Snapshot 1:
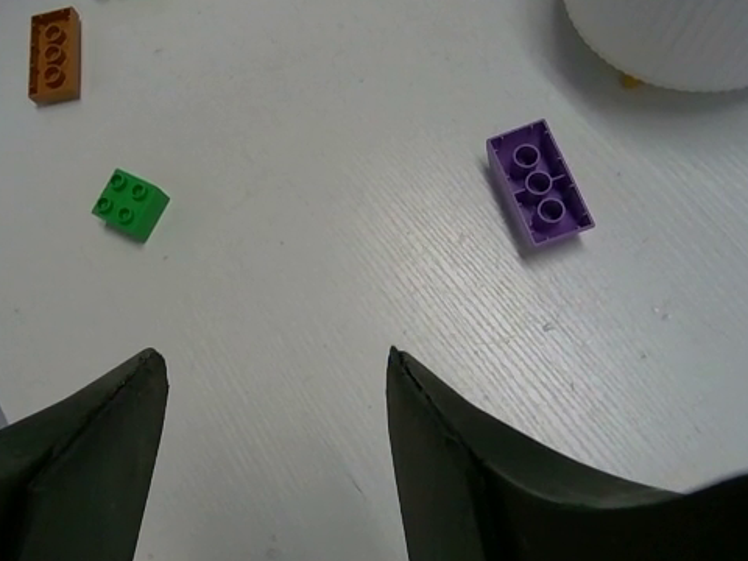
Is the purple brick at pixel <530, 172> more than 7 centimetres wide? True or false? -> False
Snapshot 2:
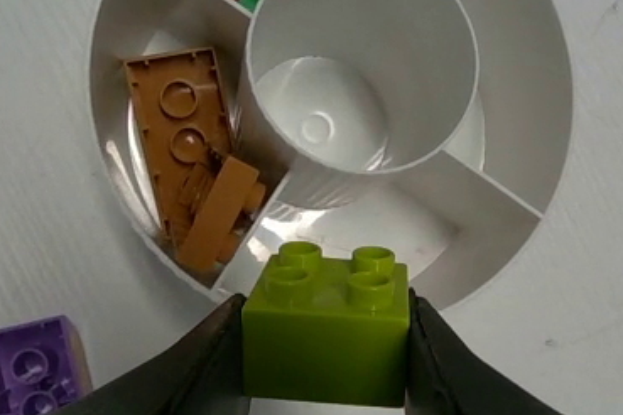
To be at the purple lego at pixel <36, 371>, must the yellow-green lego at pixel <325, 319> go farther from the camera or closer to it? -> farther
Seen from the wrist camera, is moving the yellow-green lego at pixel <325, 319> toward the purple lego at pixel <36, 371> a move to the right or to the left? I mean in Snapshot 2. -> left
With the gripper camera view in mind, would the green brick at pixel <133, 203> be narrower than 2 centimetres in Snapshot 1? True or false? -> False
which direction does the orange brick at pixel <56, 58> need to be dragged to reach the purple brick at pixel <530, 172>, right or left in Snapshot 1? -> right
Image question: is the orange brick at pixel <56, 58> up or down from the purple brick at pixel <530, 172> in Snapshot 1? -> up
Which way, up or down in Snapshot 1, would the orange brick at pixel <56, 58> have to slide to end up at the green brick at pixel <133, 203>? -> down
